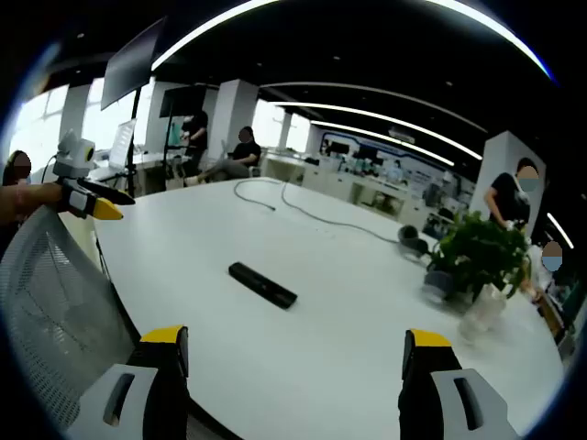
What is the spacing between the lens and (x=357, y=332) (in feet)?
0.984

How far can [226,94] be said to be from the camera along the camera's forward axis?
2.973m

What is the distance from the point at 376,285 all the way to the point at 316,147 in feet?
19.743

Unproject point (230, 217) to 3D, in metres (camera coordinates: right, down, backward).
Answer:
(-0.214, -0.062, -0.627)

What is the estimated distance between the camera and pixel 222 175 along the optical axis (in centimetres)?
220.8

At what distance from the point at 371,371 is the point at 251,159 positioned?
2555mm

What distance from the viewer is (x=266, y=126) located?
187.14 inches

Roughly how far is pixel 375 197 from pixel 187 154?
396.5 centimetres

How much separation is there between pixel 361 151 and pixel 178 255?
570.2 cm

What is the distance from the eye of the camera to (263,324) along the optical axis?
0.285m

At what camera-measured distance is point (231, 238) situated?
505 millimetres

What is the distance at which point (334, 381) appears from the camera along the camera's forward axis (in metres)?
0.209

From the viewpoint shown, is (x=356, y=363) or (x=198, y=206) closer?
(x=356, y=363)

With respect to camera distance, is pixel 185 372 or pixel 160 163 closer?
pixel 185 372

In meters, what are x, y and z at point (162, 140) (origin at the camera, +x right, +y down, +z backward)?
(-2.830, -2.064, -3.092)

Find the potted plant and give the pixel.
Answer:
[477, 252]

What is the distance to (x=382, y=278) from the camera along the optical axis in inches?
18.67

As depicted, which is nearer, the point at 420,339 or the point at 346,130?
the point at 420,339
